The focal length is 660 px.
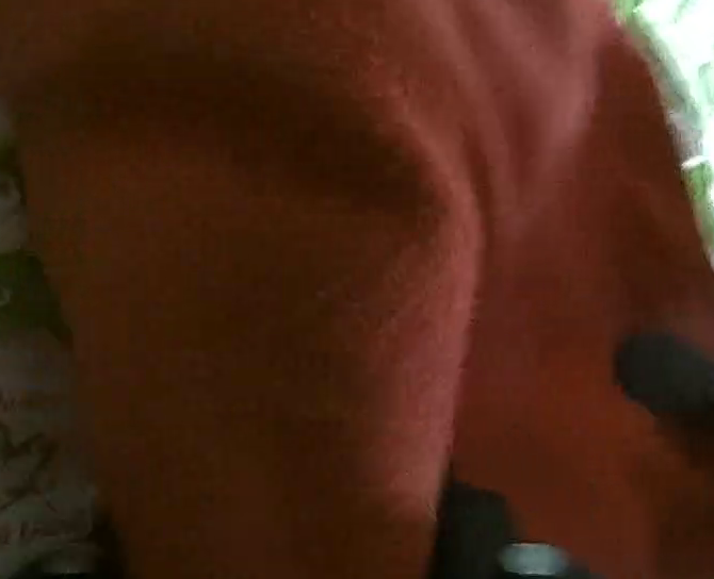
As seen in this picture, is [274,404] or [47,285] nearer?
[274,404]

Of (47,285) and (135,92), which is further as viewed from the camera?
(47,285)

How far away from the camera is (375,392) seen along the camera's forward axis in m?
0.092

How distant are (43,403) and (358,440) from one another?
0.065 metres

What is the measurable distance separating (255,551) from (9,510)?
0.051 meters

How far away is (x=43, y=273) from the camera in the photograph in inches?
4.78

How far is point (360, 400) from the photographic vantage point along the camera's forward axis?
91mm

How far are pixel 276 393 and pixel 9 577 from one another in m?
0.065

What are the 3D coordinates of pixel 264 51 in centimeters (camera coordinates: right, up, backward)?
(-1.3, 3.5, -9.1)

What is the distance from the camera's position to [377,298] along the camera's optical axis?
0.092 meters

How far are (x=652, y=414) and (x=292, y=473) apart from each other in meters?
0.142

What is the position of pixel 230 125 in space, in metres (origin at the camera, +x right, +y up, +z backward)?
(-0.019, 0.024, -0.094)

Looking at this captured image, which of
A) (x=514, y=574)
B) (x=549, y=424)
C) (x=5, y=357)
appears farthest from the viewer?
(x=549, y=424)

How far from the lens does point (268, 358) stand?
9.0 cm

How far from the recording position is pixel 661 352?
0.605 feet

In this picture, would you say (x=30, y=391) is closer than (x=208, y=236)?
No

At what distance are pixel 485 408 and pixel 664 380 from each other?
62mm

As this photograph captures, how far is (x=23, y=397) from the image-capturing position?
112mm

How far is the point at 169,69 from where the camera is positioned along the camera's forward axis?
0.304 ft

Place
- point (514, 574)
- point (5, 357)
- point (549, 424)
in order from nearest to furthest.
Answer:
point (514, 574) < point (5, 357) < point (549, 424)

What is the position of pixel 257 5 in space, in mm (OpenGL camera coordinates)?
(-14, 42, -90)

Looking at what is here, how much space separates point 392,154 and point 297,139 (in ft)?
0.046

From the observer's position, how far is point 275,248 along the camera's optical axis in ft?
0.298
